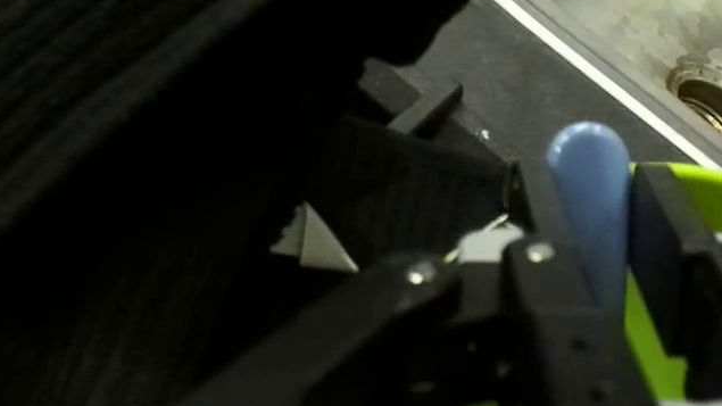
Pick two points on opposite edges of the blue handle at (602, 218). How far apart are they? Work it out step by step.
Real span ≈ 3.6 cm
Edges: (578, 121), (624, 305)
Apparent span = √((624 - 578)² + (305 - 121)²) = 190 px
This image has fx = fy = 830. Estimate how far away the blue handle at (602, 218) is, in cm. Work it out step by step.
Depth = focal length · real span / apparent span = 830 · 3.6 / 190 = 15.7 cm
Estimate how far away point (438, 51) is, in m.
0.516
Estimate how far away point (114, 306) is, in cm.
16.9
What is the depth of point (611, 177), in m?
0.161
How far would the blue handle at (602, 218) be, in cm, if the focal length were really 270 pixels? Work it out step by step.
Depth = focal length · real span / apparent span = 270 · 3.6 / 190 = 5.1 cm
